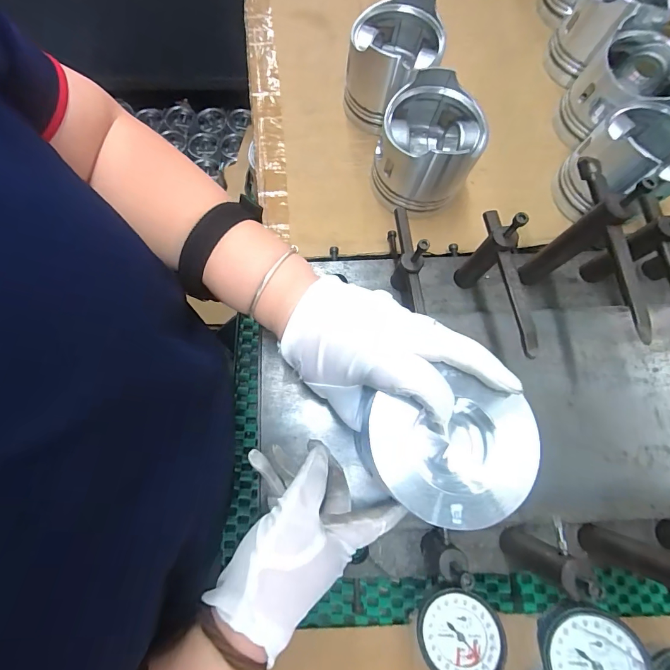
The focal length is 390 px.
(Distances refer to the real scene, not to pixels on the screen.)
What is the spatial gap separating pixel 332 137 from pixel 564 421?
1.321 feet

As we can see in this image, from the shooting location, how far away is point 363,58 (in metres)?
0.40

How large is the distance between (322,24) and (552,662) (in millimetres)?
718

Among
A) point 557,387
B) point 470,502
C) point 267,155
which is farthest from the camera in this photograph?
point 267,155

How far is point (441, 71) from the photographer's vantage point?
1.244 ft

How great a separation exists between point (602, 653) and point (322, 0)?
2.501ft

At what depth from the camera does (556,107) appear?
0.52m

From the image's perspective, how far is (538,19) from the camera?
56.8 cm

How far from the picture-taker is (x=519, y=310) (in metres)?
0.32

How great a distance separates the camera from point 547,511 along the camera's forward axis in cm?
35.0

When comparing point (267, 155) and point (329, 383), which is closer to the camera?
point (329, 383)

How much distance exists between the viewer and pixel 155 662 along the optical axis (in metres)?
0.23

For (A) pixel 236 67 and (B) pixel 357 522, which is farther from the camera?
(A) pixel 236 67

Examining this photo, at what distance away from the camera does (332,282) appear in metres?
0.30

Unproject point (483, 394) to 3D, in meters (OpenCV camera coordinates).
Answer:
(0.094, 0.036, 0.259)

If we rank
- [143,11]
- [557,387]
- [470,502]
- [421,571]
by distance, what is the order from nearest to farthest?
[470,502]
[421,571]
[557,387]
[143,11]

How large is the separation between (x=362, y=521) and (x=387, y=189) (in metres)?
0.33

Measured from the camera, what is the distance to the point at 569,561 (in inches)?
10.69

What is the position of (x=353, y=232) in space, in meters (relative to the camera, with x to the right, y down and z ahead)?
(0.021, -0.121, 0.443)

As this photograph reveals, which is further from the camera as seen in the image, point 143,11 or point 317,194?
point 143,11

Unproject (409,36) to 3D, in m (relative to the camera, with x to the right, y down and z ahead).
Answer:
(0.090, -0.364, 0.444)

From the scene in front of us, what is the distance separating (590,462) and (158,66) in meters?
1.64

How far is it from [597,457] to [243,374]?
1.235 ft
